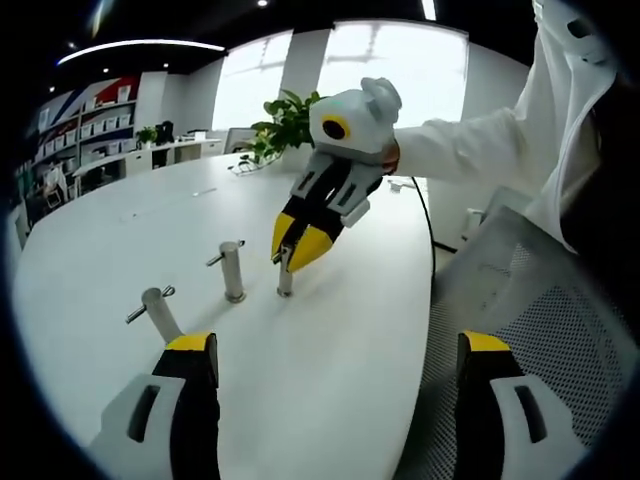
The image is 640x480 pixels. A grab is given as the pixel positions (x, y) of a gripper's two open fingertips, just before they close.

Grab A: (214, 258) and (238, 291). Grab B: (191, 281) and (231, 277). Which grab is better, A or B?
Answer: A

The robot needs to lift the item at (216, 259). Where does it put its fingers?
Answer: [[220, 264], [243, 278]]

